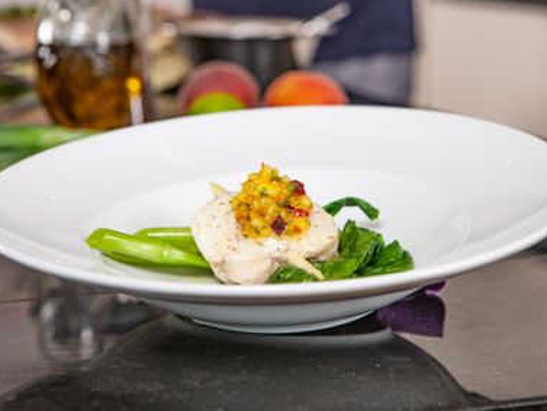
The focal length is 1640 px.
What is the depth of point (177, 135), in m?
0.855
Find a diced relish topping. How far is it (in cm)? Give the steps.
Location: (272, 205)
Edge pixels: (234, 196), (308, 215)
Apparent size = √((308 − 234)² + (215 − 196)²) = 76 px
Physical size ≈ 3.4 cm
Depth = focal length × physical size ÷ apparent size = 1640 × 3.4 ÷ 76 = 73.4 cm
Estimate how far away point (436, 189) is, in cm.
79.0
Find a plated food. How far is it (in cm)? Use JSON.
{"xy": [331, 154], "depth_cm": 84.4}
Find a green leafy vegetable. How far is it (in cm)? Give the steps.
Location: (189, 256)
Edge pixels: (87, 241), (409, 256)
Apparent size = √((409 − 87)² + (256 − 241)²) = 322 px
Physical size ≈ 14.5 cm
Depth = focal length × physical size ÷ apparent size = 1640 × 14.5 ÷ 322 = 73.9 cm
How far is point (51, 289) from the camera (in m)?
0.800
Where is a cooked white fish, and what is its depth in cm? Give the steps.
Location: (258, 251)
Edge pixels: (195, 238), (337, 250)
Apparent size = √((337 − 195)² + (250 − 238)²) = 143 px
Physical size ≈ 6.3 cm
Depth = focal length × physical size ÷ apparent size = 1640 × 6.3 ÷ 143 = 72.3 cm
